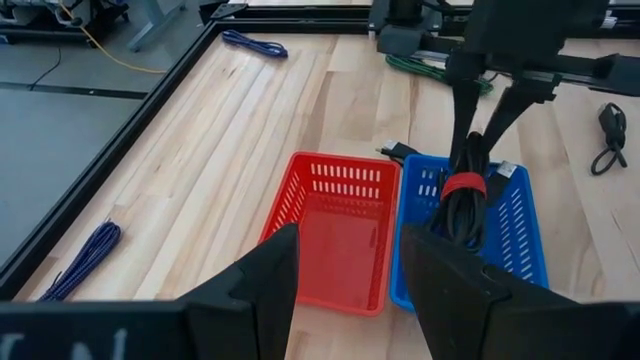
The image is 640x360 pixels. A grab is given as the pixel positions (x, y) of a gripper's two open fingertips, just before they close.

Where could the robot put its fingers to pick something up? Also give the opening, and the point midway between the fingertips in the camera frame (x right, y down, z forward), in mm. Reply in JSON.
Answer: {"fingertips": [[75, 252], [102, 270]], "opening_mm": 48, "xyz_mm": [-258, 86, 354]}

